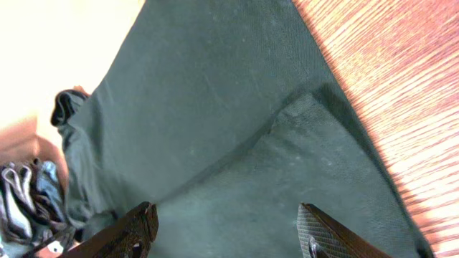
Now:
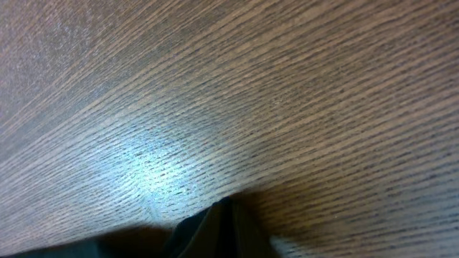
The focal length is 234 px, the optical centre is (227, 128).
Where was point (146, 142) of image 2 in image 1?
out of view
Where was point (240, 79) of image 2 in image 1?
out of view
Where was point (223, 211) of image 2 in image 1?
on the gripper
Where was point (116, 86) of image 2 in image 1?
out of view
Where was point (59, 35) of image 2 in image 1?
out of view
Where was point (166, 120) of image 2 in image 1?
out of view
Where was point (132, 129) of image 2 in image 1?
out of view
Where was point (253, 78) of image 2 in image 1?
out of view
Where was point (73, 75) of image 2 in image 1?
out of view
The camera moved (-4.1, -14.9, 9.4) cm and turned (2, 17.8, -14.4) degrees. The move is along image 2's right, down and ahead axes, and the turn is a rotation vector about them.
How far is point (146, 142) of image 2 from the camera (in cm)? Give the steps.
Same point in image 1: out of view, so can't triangulate
Estimated depth ~ 11.5 cm
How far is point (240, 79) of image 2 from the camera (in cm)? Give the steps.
Same point in image 1: out of view, so can't triangulate
Estimated depth ~ 9.6 cm
